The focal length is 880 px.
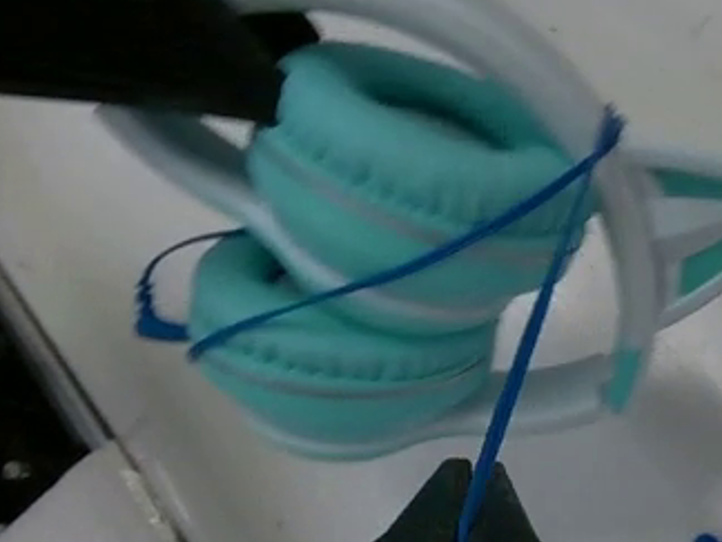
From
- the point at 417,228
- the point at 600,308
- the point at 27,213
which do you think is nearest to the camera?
the point at 417,228

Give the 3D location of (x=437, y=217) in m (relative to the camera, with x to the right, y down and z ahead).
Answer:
(0.017, -0.012, 0.197)

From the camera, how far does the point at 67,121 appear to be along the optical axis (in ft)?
1.98

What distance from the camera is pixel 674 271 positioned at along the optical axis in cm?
22.1

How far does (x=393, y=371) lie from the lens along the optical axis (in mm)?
227

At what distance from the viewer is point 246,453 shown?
47.0 cm

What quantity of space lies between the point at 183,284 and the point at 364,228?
1.105 ft

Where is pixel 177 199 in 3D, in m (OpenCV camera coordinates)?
(-0.106, -0.040, 0.545)

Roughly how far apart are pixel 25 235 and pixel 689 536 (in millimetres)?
439

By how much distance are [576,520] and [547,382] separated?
161mm

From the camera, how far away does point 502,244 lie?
204 mm

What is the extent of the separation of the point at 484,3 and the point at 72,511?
1.306 feet

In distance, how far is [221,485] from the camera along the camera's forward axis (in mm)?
470

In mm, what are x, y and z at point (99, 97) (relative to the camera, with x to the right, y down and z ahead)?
(-58, -38, 214)

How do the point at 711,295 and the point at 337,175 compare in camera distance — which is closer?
the point at 337,175

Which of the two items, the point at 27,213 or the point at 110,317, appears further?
the point at 27,213

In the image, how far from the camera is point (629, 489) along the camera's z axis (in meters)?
0.38

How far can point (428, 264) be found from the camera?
0.664 ft

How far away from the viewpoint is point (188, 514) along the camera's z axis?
1.551ft

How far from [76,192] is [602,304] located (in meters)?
0.34

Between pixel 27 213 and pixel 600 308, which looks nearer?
pixel 600 308

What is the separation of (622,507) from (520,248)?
0.719 feet

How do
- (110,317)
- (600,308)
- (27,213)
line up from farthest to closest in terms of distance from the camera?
(27,213), (110,317), (600,308)
